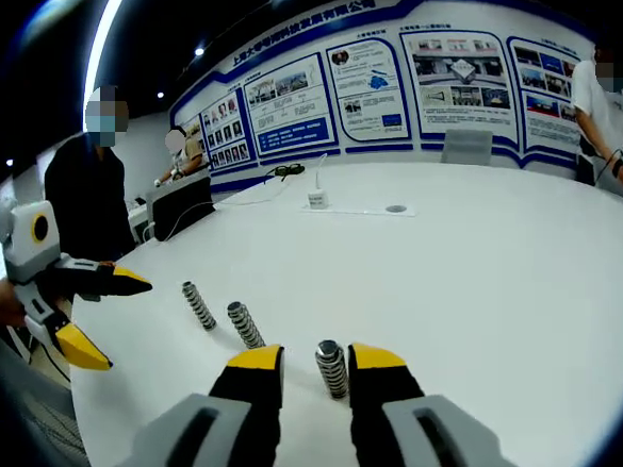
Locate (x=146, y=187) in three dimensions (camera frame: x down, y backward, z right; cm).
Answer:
(-96.1, -360.5, -337.0)

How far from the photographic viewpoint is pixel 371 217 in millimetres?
401

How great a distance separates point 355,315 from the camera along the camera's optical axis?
19.7 centimetres

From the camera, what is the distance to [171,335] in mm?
204

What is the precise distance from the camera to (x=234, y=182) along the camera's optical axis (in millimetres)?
3399

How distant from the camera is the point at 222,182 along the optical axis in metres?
3.579

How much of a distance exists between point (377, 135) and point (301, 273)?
204.7cm

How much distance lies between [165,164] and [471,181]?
5080mm

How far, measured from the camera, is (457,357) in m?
0.124

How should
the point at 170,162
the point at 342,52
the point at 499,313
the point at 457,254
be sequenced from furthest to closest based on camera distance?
1. the point at 170,162
2. the point at 342,52
3. the point at 457,254
4. the point at 499,313

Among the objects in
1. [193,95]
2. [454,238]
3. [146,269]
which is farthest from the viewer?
[193,95]

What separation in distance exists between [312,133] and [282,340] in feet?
7.985

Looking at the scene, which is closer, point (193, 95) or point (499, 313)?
point (499, 313)

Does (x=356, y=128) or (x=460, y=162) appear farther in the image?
(x=356, y=128)

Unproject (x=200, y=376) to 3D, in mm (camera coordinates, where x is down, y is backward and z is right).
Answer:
(126, -153, -100)

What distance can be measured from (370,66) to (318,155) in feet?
3.761

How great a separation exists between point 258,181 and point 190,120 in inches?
77.97

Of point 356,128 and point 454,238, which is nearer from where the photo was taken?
point 454,238

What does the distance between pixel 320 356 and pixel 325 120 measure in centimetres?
239.8

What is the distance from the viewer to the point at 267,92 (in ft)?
7.525

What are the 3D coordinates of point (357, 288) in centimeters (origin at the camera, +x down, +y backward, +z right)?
(5.9, -23.2, 4.9)

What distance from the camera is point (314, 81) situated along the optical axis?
1.964 m

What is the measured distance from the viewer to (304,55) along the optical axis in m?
1.852
